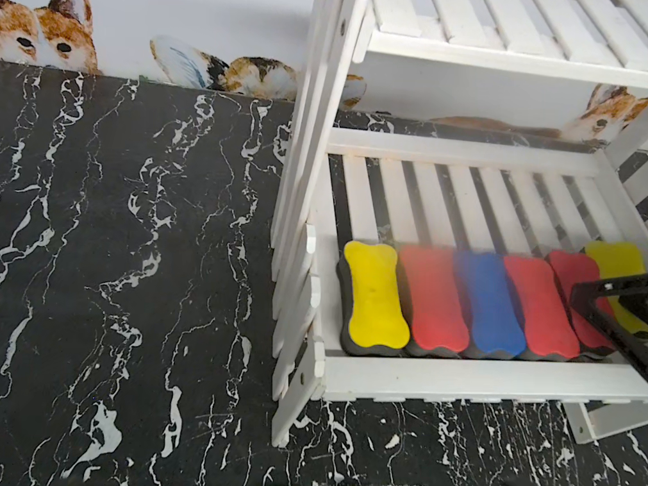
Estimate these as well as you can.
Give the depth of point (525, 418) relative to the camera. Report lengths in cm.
Looks like 41.3 cm.
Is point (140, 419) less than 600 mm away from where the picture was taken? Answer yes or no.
Yes
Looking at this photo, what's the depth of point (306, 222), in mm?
It's 286 mm away.
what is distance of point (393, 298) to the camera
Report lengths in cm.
27.2 cm.
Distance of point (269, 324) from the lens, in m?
0.407 m.
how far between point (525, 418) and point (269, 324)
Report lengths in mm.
Close to 256 mm.
